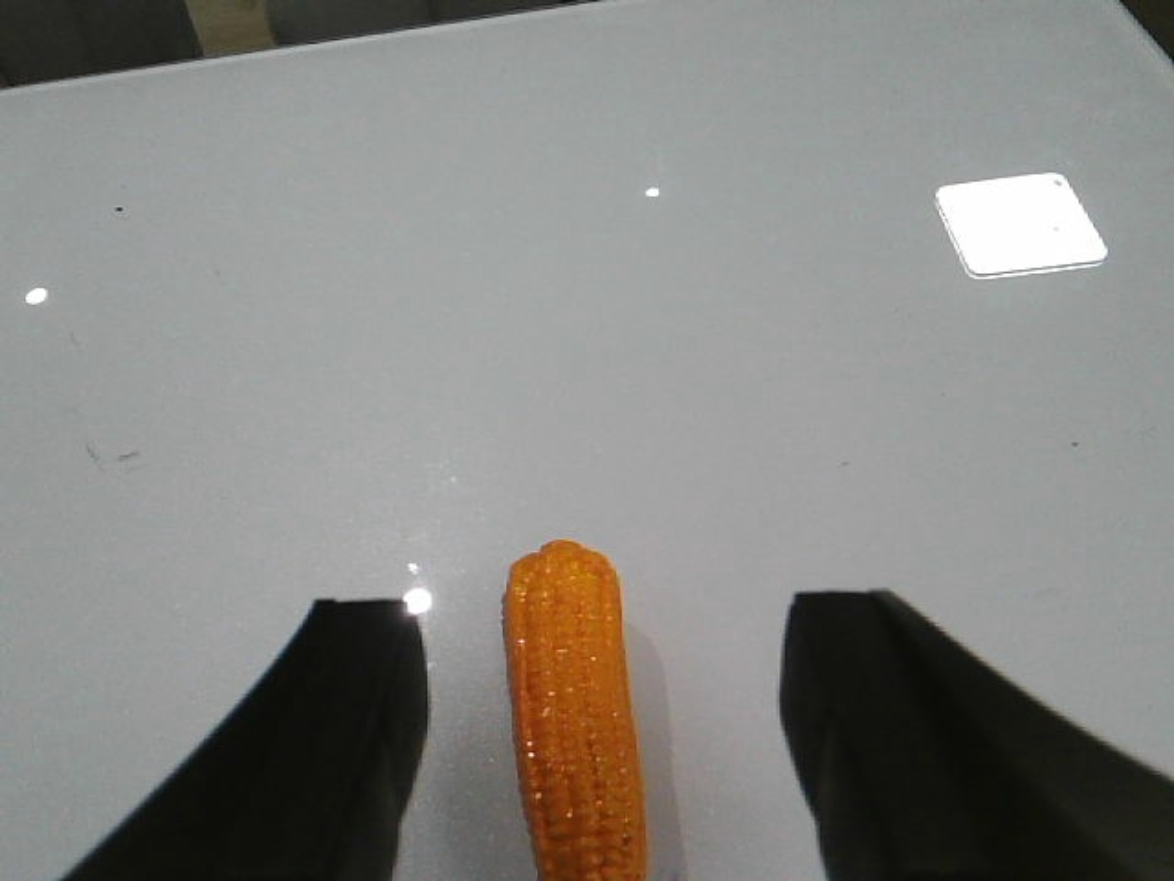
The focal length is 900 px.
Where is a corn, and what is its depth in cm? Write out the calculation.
Position in the image: (575, 716)
Opposite edges: (513, 721), (631, 706)
Size in the image = √((631 − 513)² + (721 − 706)²) = 119 px
Actual size ≈ 4.1 cm
Depth = focal length × actual size ÷ size in the image = 900 × 4.1 ÷ 119 = 31.0 cm
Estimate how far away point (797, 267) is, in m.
0.490
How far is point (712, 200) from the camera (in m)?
0.532
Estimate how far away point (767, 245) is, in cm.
50.3
